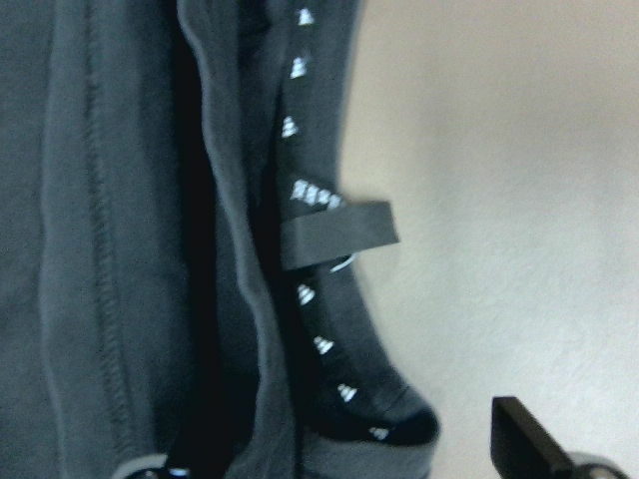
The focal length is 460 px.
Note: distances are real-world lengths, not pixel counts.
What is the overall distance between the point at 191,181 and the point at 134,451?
3.43 inches

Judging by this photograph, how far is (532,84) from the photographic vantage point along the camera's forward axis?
0.667 feet

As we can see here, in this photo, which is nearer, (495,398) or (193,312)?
(495,398)

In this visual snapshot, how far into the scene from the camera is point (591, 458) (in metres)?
0.176

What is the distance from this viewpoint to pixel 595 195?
7.84 inches

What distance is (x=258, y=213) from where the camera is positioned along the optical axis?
166mm

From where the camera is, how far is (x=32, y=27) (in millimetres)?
162

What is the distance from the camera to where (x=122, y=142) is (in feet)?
0.497

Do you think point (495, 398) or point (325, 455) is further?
point (325, 455)

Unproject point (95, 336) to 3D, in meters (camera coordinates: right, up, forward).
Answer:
(-0.068, -0.030, 0.139)

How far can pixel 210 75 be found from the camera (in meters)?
0.154

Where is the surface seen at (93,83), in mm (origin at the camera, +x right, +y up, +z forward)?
(-75, 51, 152)

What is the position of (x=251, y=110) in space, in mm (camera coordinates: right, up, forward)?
(-26, 47, 170)

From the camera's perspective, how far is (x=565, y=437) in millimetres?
175

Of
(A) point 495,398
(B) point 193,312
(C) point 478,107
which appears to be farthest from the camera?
(C) point 478,107

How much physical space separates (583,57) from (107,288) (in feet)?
0.731

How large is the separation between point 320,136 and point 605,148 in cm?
13.0

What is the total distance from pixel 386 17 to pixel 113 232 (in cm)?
14.0

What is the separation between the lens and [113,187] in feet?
0.484

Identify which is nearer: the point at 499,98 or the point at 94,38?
the point at 94,38

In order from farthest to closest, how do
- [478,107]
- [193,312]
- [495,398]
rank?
[478,107] > [193,312] > [495,398]

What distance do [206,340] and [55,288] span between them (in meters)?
0.048

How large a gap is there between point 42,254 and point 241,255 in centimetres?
6.8
